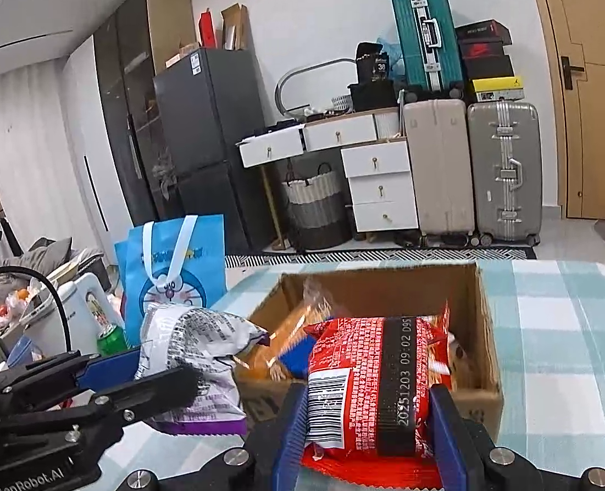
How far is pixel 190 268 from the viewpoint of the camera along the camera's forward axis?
75.1cm

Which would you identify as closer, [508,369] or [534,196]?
[508,369]

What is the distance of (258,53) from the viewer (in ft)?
8.397

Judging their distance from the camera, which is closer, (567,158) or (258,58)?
(567,158)

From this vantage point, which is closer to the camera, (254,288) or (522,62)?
(254,288)

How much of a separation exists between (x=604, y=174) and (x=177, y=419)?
2746 millimetres

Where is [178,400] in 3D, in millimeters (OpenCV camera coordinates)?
(-69, 77, 157)

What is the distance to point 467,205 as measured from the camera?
1851 millimetres

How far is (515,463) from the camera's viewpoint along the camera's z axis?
0.054 m

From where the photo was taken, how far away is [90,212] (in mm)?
3634

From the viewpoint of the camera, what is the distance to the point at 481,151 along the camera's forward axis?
168.1 centimetres

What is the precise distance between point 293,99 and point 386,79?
0.900m

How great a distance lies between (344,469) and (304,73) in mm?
2777

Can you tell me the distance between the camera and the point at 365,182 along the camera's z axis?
7.113 feet

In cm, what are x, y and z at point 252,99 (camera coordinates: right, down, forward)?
(-45.3, -122.1, 260.3)

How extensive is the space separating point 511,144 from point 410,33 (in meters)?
0.899

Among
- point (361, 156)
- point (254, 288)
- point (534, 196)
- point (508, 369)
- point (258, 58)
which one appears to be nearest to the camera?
point (508, 369)

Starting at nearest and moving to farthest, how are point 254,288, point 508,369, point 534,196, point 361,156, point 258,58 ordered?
point 508,369
point 254,288
point 534,196
point 361,156
point 258,58

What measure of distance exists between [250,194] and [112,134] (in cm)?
194.2

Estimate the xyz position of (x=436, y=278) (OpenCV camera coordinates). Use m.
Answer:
(0.143, 0.033, 0.340)

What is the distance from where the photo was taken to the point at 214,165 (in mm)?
2501

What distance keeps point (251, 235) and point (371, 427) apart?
8.469ft

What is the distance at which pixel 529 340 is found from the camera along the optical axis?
13.54 inches
